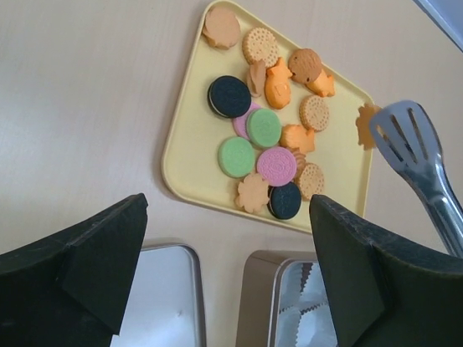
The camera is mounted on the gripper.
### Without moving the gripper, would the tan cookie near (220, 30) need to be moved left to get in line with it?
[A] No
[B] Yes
A

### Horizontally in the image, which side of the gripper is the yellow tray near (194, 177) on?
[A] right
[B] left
B

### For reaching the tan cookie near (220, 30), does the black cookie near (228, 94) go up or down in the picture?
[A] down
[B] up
B

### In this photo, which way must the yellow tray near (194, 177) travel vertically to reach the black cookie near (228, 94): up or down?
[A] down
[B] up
B

